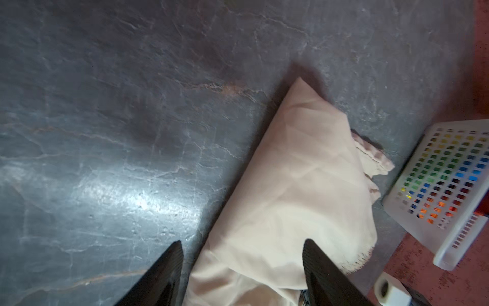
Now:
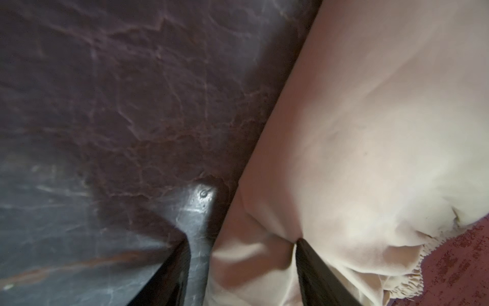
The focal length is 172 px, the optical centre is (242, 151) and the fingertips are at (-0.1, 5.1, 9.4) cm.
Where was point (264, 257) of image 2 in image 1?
[219, 275]
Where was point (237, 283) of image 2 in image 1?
[203, 292]
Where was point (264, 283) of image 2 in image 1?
[218, 291]
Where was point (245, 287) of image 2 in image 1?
[208, 294]
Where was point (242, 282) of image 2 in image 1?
[206, 291]
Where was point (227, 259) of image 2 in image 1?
[199, 275]
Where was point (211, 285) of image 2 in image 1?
[188, 292]
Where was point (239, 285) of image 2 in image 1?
[204, 293]
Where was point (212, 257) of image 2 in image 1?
[190, 275]
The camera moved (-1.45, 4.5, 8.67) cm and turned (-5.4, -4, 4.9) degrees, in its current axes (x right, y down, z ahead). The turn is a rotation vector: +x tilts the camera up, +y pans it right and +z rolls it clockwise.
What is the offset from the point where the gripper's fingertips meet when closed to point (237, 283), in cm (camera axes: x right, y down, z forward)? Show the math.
Match in image 1: (203, 292)
Lens distortion: small, but non-square pixels can throw off triangulation
Estimated depth ≈ 9.3 cm
Right of the camera ≈ -0.3 cm
Down from the camera ≈ 6.7 cm
From the fingertips = (right, down, depth) - fingertips = (-0.3, 6.7, 9.3) - (-0.1, 5.1, 9.4) = (-0.2, 1.6, -0.1) cm
If I closed now, would that point be between the fingertips? maybe
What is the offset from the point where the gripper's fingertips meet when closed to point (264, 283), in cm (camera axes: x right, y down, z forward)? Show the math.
Match in image 1: (218, 291)
Lens distortion: small, but non-square pixels can throw off triangulation
Estimated depth ≈ 9.4 cm
Right of the camera ≈ 1.2 cm
Down from the camera ≈ 6.8 cm
From the fingertips = (right, down, depth) - fingertips = (1.2, 6.8, 9.4) - (-0.1, 5.1, 9.4) = (1.3, 1.7, 0.0) cm
If I closed now, would that point be between the fingertips? maybe
